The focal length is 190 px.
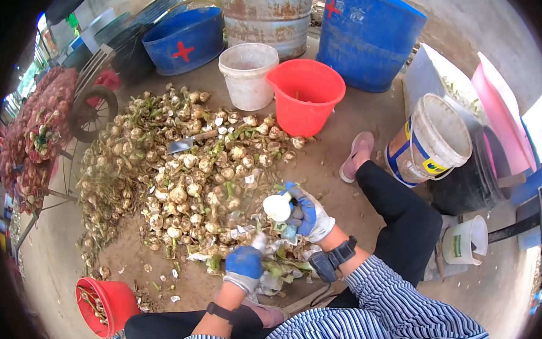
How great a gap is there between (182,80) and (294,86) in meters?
0.788

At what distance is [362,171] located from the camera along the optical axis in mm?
626

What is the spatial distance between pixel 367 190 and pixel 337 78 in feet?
1.453

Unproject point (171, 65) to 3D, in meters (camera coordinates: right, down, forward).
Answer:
(-0.644, -0.671, 0.954)

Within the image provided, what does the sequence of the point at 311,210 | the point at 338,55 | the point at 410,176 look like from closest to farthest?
the point at 311,210, the point at 410,176, the point at 338,55

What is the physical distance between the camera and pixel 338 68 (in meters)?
0.938

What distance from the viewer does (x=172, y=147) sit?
0.774 meters

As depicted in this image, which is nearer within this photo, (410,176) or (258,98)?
(410,176)

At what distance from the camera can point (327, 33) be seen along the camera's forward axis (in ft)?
2.707

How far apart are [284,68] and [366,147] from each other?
46.3cm

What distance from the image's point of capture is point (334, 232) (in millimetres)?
344

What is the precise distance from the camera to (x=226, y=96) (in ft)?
3.084

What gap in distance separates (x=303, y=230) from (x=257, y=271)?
137 millimetres

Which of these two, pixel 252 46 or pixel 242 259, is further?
pixel 252 46

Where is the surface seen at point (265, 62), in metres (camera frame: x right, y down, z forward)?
(-0.032, -0.533, 0.830)

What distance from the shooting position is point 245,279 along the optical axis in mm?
331

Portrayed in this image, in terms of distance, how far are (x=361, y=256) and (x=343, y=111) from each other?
76.3 centimetres

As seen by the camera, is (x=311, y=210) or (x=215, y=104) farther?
(x=215, y=104)

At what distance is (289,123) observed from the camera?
75.2cm

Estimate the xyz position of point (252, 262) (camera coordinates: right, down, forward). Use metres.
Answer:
(-0.042, 0.201, 0.372)

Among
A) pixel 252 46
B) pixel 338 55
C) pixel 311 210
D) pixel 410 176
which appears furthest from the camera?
pixel 338 55

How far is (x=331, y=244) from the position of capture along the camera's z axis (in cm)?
33.5

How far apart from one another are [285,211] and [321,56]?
1101 mm
